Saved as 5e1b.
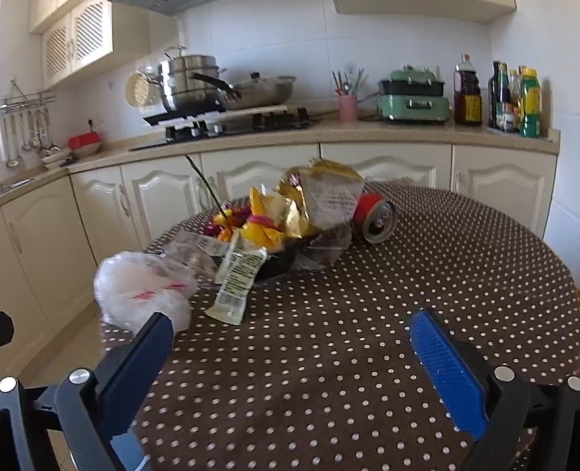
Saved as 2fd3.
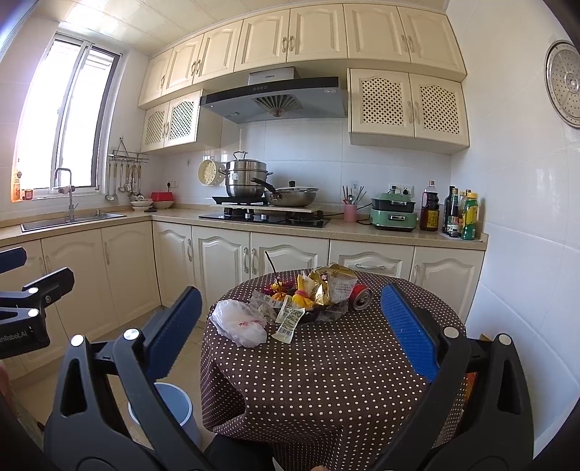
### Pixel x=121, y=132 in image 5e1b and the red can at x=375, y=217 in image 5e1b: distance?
75.1in

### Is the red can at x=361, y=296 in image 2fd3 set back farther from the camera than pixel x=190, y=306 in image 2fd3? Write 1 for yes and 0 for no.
1

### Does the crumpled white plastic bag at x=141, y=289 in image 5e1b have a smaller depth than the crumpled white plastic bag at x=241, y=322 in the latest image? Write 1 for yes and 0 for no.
1

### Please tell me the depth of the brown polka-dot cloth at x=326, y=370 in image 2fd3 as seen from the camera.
10.9in

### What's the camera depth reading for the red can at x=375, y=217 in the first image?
13.2in

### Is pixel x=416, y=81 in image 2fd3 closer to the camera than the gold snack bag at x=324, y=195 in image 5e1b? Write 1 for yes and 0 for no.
0

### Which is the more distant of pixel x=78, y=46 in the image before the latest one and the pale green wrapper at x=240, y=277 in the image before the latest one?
Pixel x=78, y=46 in the image before the latest one

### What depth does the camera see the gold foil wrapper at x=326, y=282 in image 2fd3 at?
16.3in

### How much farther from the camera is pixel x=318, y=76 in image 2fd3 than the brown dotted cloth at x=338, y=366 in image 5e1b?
41.9in

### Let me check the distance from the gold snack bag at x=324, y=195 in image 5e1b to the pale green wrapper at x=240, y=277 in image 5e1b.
4.5in

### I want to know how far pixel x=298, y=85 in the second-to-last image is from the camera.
51.5in

